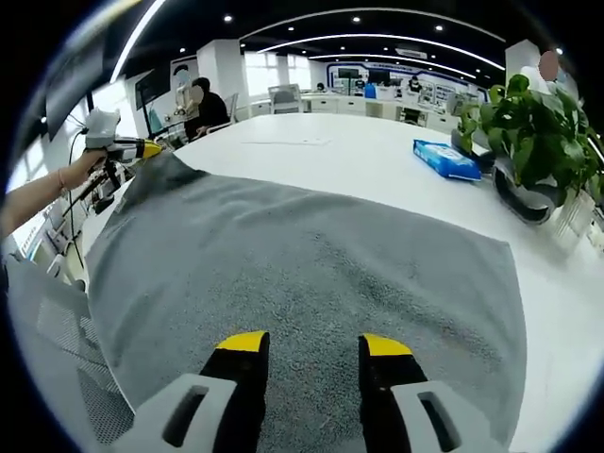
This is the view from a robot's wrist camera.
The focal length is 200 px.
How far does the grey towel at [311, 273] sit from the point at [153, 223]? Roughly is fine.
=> approximately 29 centimeters
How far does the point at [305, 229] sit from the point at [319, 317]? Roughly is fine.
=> approximately 11 centimeters
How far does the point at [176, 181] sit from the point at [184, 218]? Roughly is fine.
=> approximately 18 centimeters
